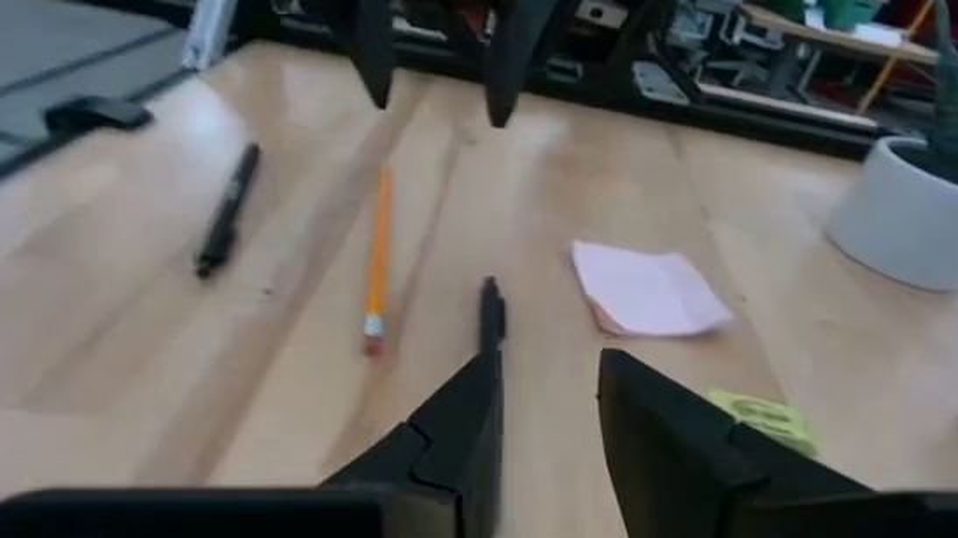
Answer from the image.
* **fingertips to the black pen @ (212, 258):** 221 millimeters
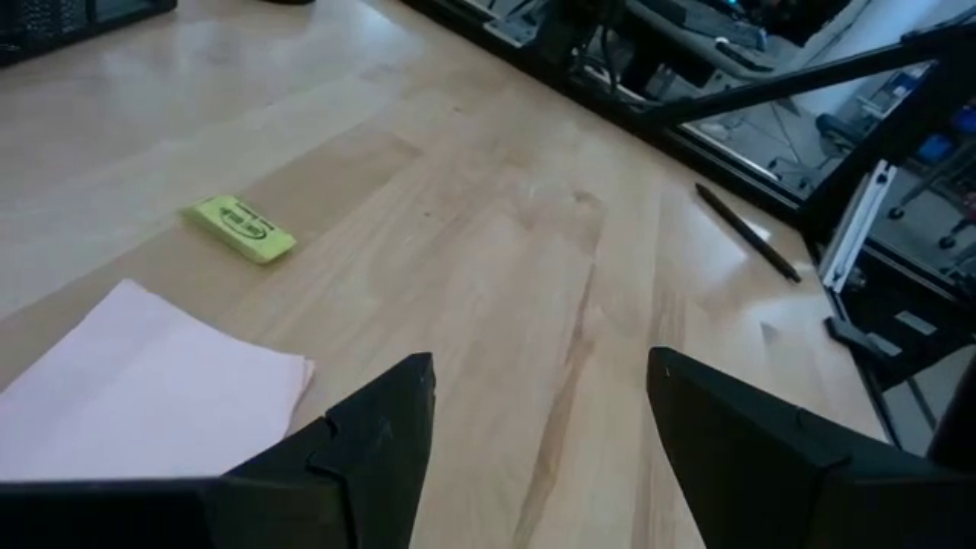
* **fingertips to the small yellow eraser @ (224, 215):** 180 millimeters
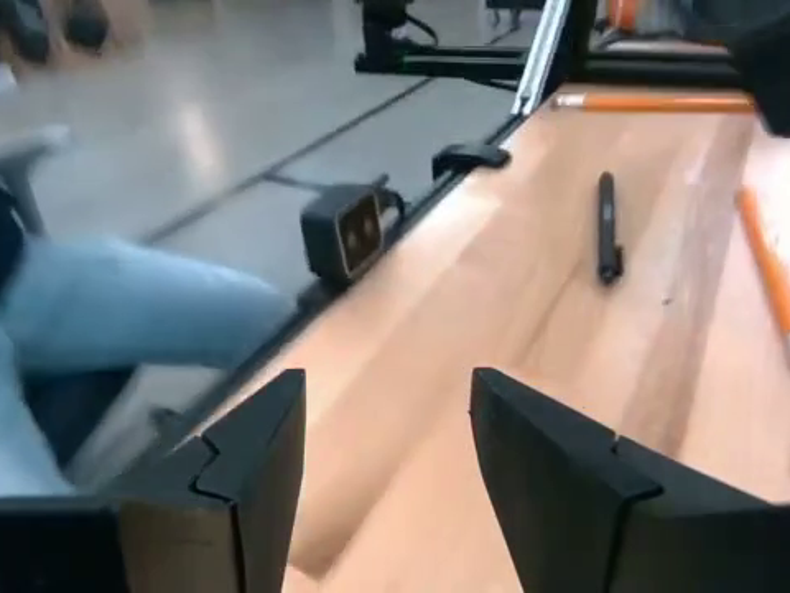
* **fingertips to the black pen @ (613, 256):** 255 millimeters
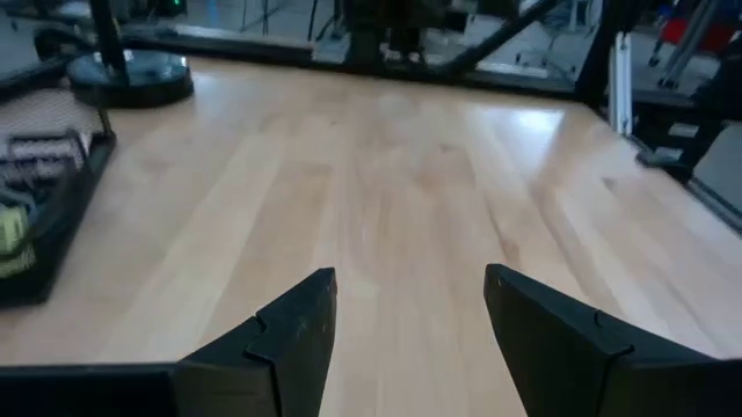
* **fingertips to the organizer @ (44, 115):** 441 millimeters
